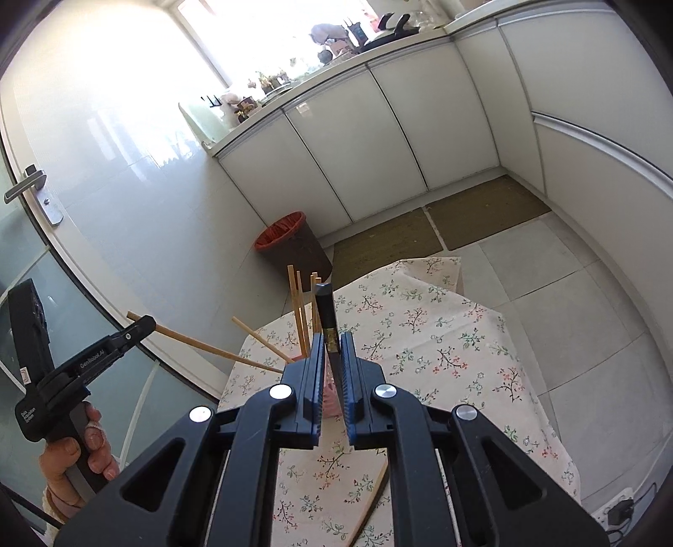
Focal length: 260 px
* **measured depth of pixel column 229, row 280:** 0.94 m
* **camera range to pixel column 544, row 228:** 0.70 m
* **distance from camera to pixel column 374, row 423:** 0.07 m
